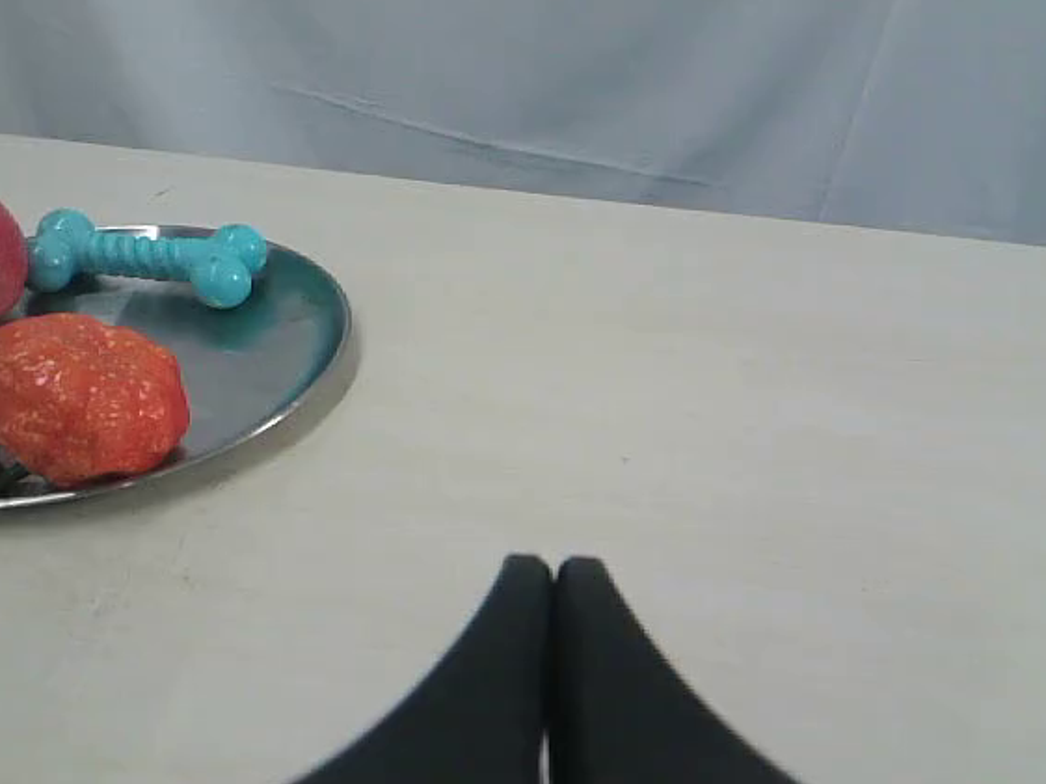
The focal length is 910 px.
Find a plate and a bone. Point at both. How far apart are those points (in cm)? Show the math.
Plate: at (302, 347), depth ≈ 47.5 cm
Bone: at (149, 257), depth ≈ 51.3 cm
Offset in the image plane ≈ 10.7 cm
Depth offset = 51.3 − 47.5 = 3.8 cm
Distance = √(offset in the image plane² + depth offset²) = √(10.7² + 3.8²) = 11.4 cm
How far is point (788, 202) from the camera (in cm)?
103.2
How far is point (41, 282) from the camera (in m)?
0.52
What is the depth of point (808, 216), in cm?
103.2
